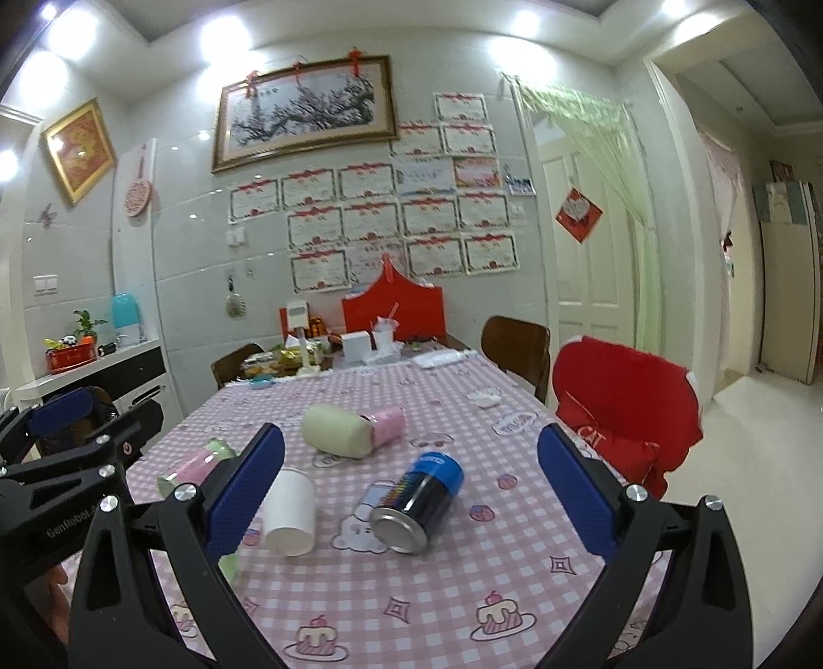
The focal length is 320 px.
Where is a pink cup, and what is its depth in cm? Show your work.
Position in the image: (390, 419)
Edge pixels: (381, 408), (391, 439)
Span in pixels = sqrt((391 - 381)^2 + (439 - 408)^2) = 33 px
Real span: about 5.3 cm
Distance = focal length * real span / span in pixels = 320 * 5.3 / 33 = 51.4 cm
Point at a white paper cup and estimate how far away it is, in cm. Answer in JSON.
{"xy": [289, 498], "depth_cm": 29.2}
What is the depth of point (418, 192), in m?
1.395
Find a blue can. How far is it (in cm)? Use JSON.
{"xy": [407, 518], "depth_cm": 25.3}
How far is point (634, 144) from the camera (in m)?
1.435
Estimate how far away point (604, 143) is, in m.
1.405
